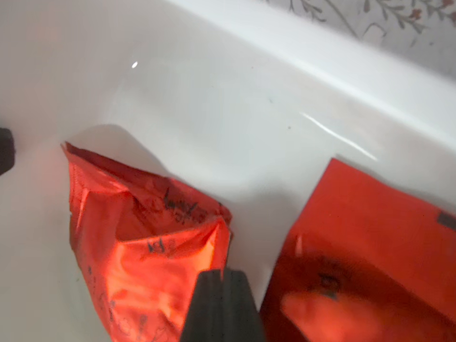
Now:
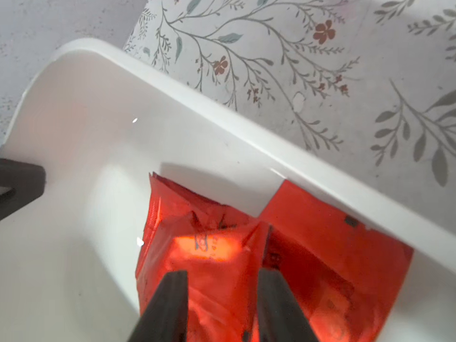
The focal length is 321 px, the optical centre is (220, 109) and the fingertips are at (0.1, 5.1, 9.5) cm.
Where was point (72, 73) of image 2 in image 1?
out of view
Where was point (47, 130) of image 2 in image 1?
[6, 75]
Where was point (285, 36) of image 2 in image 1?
out of view
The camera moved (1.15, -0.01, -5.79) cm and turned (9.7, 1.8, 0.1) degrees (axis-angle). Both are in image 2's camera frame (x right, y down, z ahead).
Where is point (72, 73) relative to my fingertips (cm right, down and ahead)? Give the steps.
Same point in image 1: out of view, so can't triangulate
Depth ≈ 16.4 cm
Right of the camera = (x - centre x) × depth / focal length = (72 - 220) × 16.4 / 321 = -7.6 cm
Down from the camera = (y - centre y) × depth / focal length = (73 - 109) × 16.4 / 321 = -1.8 cm
From the fingertips = (right, down, depth) - fingertips = (-7.6, -1.8, 16.4) - (0.1, 5.1, 9.5) = (-7.7, -6.9, 6.9) cm
Between the fingers? no
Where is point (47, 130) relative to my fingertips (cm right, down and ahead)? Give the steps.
Same point in image 1: (6, 75)
Lens distortion: small
Without the rotation = (6, 75) rotated by (-9.7, -1.8, -0.1) degrees = (-8, 130)
Shift in x = -8 - 47 = -55 px
Pixels from centre = -8 - 220 = -228 px
Depth = (focal length × move right - pixels from centre × move ahead) / shift = (321 × 1.15 - (-228) × (-5.79)) / (-55) = (369.15 - 1320.12) / (-55) = -950.97 / (-55) = 17.3 cm
Right of the camera = (x - centre x) × depth / focal length = (47 - 220) × 17.3 / 321 = -9.3 cm
Down from the camera = (y - centre y) × depth / focal length = (130 - 109) × 17.3 / 321 = 1.1 cm
From the fingertips = (right, down, depth) - fingertips = (-9.3, 1.1, 17.3) - (0.1, 5.1, 9.5) = (-9.4, -4.0, 7.8) cm
Between the fingers? no
